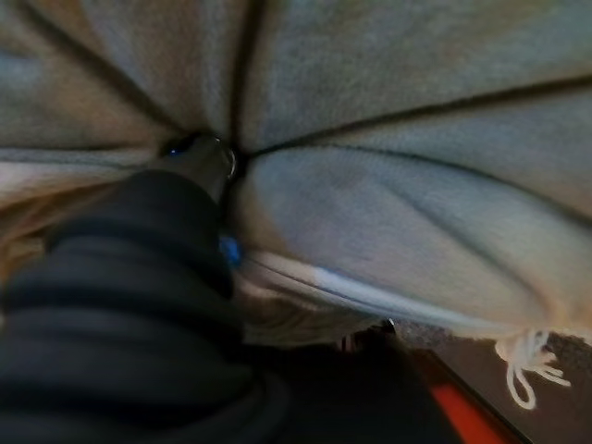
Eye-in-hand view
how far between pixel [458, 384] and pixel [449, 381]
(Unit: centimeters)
2.6

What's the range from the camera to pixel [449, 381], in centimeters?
97.1

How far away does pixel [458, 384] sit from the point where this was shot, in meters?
0.955

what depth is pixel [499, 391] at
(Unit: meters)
0.833

